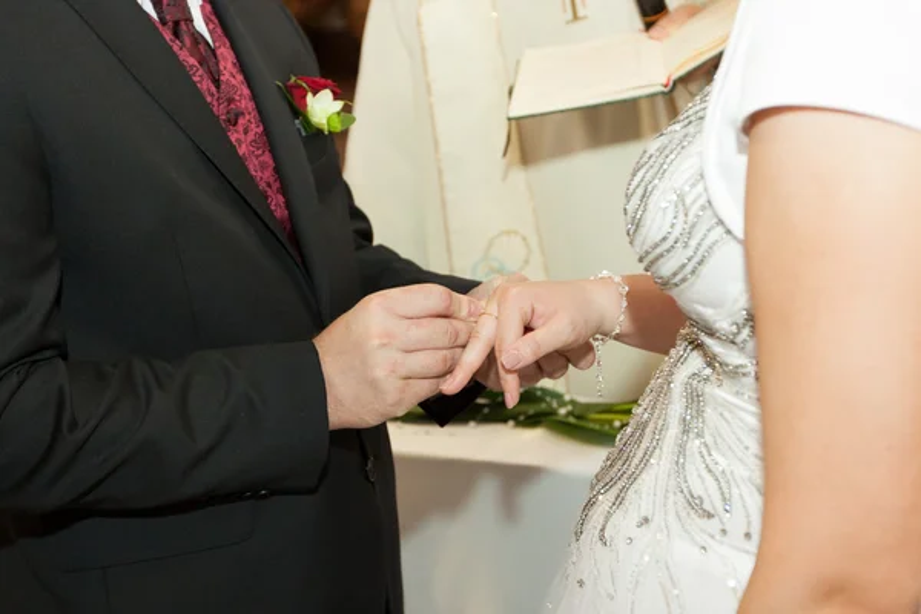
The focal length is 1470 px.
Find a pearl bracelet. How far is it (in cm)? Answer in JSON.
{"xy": [614, 332], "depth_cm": 118.2}
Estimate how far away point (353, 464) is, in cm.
124.1
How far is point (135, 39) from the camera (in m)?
1.107
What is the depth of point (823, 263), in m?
0.776
